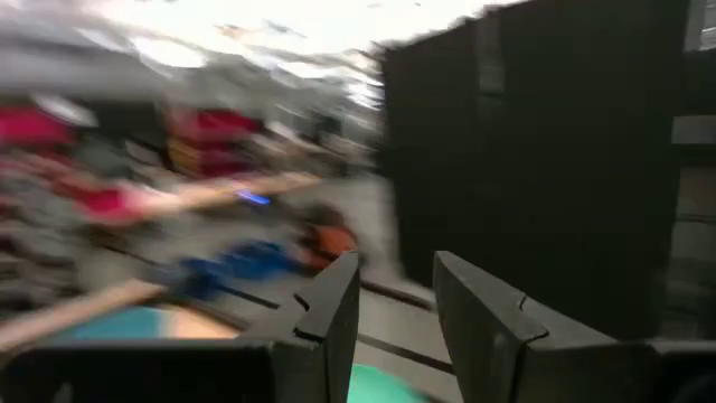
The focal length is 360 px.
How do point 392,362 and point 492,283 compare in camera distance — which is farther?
point 392,362

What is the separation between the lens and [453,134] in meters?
2.13

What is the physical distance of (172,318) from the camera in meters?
0.67

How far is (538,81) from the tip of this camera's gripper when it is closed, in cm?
188.1

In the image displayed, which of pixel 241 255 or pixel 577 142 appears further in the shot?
pixel 241 255

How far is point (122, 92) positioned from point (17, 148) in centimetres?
260.0

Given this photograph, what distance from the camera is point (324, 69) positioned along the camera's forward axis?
14.670 ft

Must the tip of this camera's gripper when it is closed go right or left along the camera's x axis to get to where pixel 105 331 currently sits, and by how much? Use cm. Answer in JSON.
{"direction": "left", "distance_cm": 38.9}

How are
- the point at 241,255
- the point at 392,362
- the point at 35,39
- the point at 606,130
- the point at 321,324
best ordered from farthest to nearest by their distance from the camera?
the point at 35,39
the point at 241,255
the point at 392,362
the point at 606,130
the point at 321,324

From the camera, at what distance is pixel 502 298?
0.239ft

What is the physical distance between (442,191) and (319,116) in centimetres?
268.5

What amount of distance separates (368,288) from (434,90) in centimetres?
144.2

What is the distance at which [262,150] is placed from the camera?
14.598 ft

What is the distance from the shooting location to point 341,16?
13.630ft

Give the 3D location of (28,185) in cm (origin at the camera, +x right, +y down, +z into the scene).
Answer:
(-163.6, -8.9, 176.7)

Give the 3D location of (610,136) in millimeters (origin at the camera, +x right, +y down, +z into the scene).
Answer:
(1063, -285, 1517)

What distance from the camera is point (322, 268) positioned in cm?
296.7

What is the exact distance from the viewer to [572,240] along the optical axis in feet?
5.65

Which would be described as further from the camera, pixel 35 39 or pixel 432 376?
pixel 35 39

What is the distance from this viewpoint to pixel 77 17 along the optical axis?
3713 mm

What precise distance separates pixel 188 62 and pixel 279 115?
3.878 feet

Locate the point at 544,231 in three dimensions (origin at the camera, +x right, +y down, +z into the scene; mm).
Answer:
(936, 141, 1823)

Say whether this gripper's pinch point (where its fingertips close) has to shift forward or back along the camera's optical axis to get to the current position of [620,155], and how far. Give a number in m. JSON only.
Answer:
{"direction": "forward", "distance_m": 1.396}

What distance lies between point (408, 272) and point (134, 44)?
3.87 meters

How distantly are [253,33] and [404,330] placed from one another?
3.78 m

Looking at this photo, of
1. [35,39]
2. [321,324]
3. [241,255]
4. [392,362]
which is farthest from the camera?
[35,39]

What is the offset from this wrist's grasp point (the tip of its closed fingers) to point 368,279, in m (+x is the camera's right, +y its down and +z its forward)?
(0.059, 0.561, 2.654)
